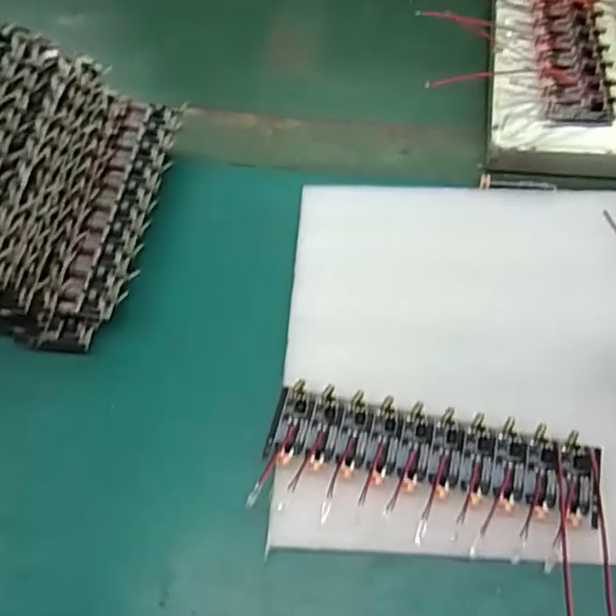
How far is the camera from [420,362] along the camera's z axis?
0.34 meters

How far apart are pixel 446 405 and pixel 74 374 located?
8.50 inches

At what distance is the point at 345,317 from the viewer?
0.35 m

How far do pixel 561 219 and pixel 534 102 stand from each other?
0.276 ft

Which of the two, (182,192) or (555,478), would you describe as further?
(182,192)

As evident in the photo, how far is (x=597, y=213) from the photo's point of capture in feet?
1.24

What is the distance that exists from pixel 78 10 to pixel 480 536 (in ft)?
1.68

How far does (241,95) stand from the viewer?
470mm

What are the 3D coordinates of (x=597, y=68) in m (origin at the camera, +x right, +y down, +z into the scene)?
(0.188, -0.154, 0.415)

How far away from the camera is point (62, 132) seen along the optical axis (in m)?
0.39

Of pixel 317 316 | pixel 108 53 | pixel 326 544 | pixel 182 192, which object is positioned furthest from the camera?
pixel 108 53

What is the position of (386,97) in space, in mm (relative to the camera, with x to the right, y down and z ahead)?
(56, -147, 457)

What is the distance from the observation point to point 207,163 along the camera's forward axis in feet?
1.37

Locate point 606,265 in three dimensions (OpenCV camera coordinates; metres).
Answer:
(0.172, -0.024, 0.358)

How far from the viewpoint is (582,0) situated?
45.0 cm

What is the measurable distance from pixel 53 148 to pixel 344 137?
181 millimetres

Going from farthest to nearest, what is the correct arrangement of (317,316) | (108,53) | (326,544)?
(108,53)
(317,316)
(326,544)

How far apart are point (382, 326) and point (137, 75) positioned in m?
0.28

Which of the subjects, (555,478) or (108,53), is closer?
(555,478)

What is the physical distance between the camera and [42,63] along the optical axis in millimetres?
399

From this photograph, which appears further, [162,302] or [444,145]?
[444,145]

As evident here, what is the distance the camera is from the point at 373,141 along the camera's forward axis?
43.3 centimetres
